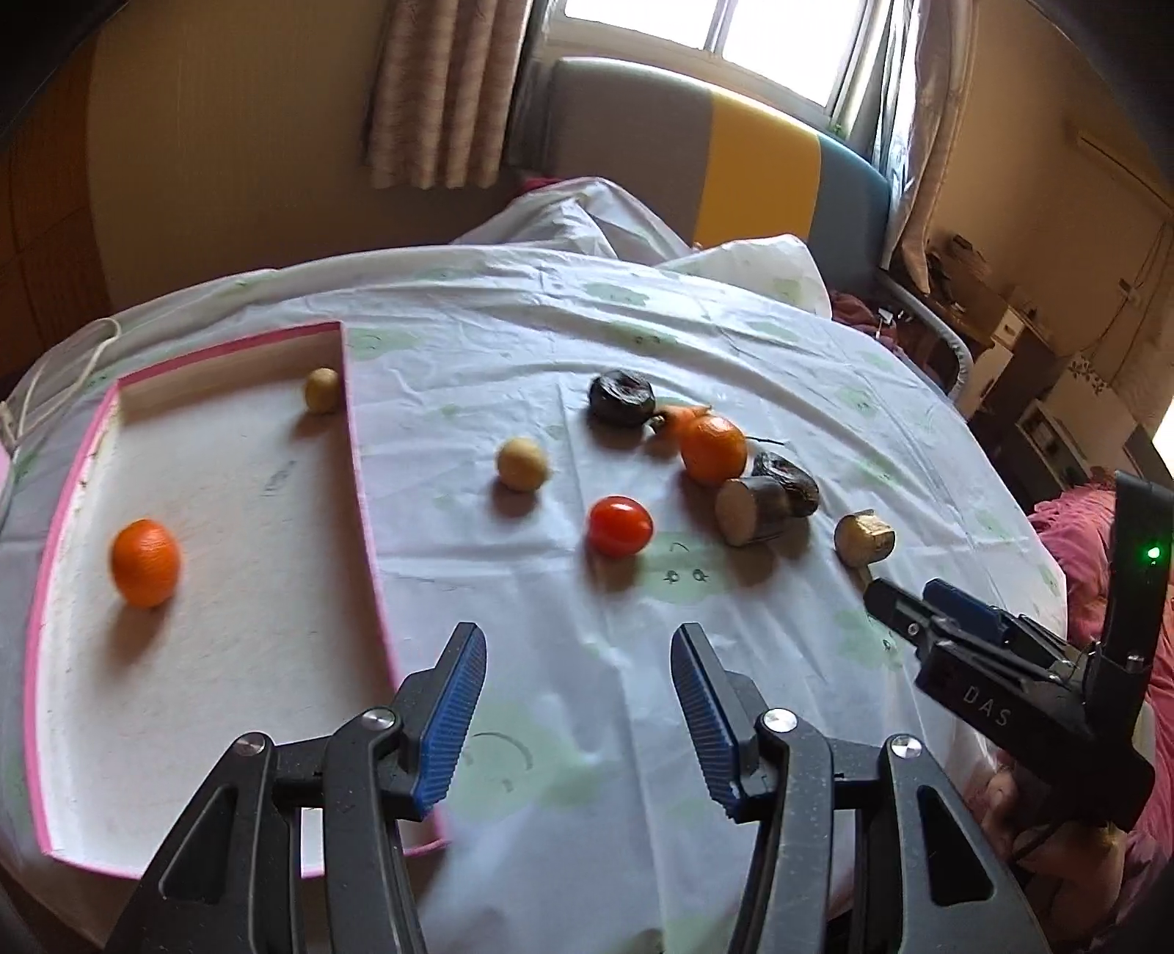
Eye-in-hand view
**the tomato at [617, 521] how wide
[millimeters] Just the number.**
31

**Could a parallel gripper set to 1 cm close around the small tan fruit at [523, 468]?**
no

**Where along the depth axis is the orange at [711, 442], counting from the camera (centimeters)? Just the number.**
24.1

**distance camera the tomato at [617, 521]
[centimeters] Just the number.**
20.4

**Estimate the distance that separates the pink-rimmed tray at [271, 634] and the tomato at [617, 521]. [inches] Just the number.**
6.3

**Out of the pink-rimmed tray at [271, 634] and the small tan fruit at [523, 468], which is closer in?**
pink-rimmed tray

